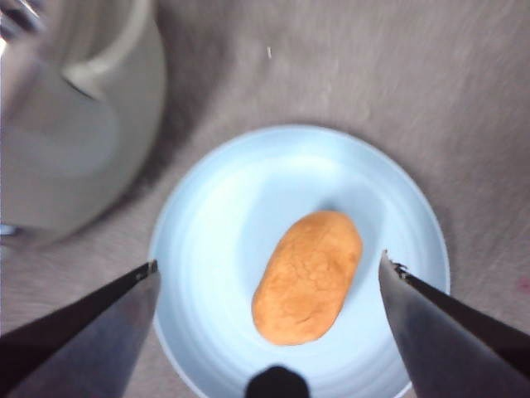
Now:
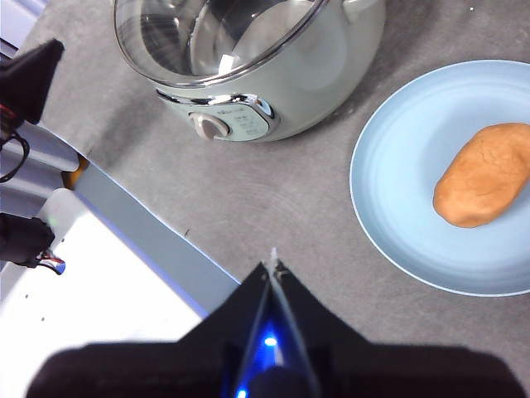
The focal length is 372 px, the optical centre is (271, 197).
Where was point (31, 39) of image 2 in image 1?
out of view
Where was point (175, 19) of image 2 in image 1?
out of view
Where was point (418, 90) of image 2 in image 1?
[220, 165]
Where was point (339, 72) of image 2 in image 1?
[104, 160]
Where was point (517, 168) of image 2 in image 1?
[335, 282]
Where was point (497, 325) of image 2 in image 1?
out of view
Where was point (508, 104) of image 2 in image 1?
[321, 175]
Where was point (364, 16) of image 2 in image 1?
[118, 89]
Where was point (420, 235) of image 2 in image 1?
[248, 351]
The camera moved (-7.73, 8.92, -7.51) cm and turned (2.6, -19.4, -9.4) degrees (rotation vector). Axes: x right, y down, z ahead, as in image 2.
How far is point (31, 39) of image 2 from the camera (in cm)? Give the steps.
Same point in image 1: out of view, so can't triangulate
Depth by eye ≈ 67.7 cm
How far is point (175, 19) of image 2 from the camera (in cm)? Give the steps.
Same point in image 1: out of view, so can't triangulate
Depth by eye ≈ 41.0 cm
